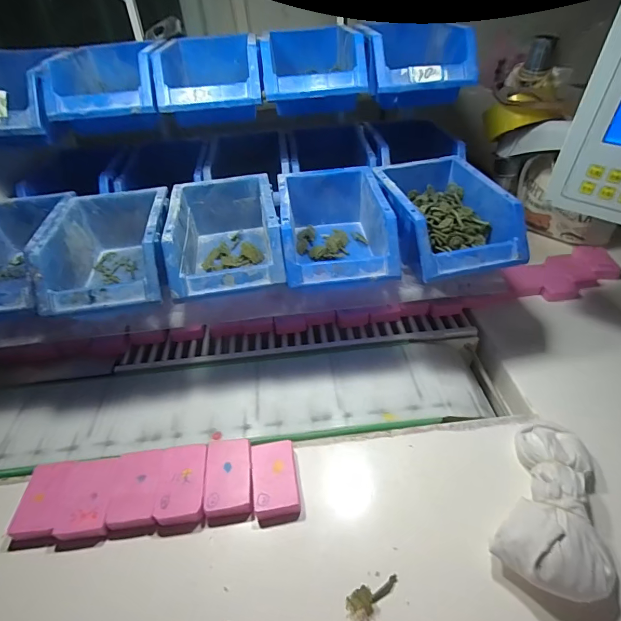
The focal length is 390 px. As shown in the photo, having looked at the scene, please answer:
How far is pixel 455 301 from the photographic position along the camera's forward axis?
567mm

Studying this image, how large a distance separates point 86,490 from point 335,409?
10.32 inches

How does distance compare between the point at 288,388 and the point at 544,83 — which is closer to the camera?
the point at 288,388

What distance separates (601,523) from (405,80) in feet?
1.663

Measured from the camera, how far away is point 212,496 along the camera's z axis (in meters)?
0.369

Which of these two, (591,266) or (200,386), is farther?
(591,266)

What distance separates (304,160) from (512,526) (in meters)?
0.649

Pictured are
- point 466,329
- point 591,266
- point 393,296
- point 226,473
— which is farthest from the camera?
point 591,266

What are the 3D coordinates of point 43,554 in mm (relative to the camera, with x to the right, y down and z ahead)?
(-244, 223, 354)

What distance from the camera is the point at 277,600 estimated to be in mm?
320

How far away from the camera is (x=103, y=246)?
1.729 feet

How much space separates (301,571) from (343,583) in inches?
1.47

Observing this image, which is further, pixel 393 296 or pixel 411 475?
pixel 393 296

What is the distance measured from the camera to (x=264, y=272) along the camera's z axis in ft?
1.359

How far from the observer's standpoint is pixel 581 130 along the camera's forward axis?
0.389 metres

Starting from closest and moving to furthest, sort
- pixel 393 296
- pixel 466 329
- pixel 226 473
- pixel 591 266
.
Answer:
pixel 226 473
pixel 393 296
pixel 466 329
pixel 591 266

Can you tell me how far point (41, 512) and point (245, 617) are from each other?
0.705ft

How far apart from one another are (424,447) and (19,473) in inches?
17.17

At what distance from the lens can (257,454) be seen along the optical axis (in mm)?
399

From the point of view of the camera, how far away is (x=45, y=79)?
0.445m

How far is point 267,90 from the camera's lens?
45.8cm

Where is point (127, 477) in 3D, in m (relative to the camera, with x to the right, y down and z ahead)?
(-0.182, 0.167, 0.386)

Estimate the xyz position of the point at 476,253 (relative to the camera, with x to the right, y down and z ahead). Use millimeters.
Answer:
(179, -61, 417)
